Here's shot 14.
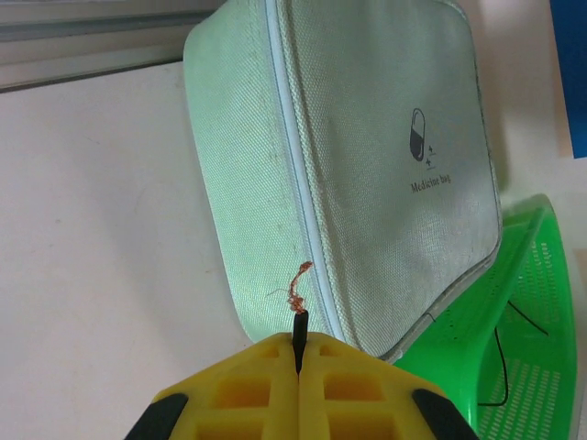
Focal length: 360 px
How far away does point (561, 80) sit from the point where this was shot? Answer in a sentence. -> The camera sees point (561, 80) at a depth of 42.2 cm.
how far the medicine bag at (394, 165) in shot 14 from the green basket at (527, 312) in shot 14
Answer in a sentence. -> The medicine bag at (394, 165) in shot 14 and the green basket at (527, 312) in shot 14 are 47.3 cm apart.
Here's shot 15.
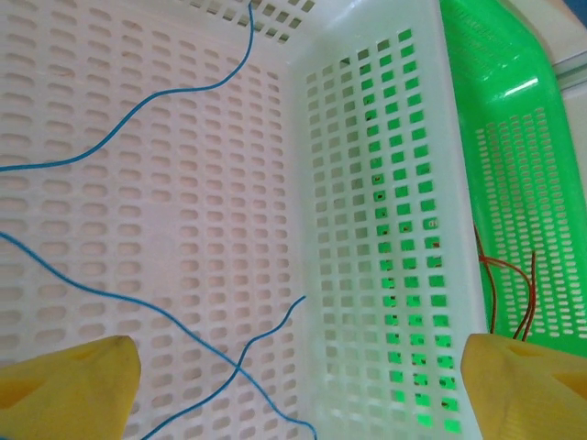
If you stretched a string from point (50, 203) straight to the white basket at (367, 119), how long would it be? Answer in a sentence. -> Going straight from point (50, 203) to the white basket at (367, 119) covers 17.9 cm.
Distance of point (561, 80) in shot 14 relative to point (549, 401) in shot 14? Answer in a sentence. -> The 3D distance between point (549, 401) in shot 14 and point (561, 80) in shot 14 comes to 41.0 cm.
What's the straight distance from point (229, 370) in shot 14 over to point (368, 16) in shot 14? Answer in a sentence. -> The distance separating point (229, 370) in shot 14 and point (368, 16) in shot 14 is roughly 19.9 cm.
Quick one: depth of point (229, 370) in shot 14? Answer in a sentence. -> Point (229, 370) in shot 14 is at a depth of 7.2 cm.
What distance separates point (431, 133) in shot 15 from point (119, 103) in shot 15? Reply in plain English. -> Straight-line distance, point (431, 133) in shot 15 to point (119, 103) in shot 15: 16.9 cm.
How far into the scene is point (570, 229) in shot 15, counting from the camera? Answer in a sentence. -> Point (570, 229) in shot 15 appears at a camera distance of 36.9 cm.
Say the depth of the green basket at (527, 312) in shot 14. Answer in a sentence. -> The camera is separated from the green basket at (527, 312) in shot 14 by 54.2 cm.
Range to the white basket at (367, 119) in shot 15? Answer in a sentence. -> The distance from the camera to the white basket at (367, 119) in shot 15 is 22.8 cm.
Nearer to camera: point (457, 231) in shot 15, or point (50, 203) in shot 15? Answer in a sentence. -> Between point (457, 231) in shot 15 and point (50, 203) in shot 15, the one closer to the camera is point (50, 203) in shot 15.
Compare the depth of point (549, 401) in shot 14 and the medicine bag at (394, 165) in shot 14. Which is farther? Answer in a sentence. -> Given point (549, 401) in shot 14 and the medicine bag at (394, 165) in shot 14, the farther one from the lens is point (549, 401) in shot 14.
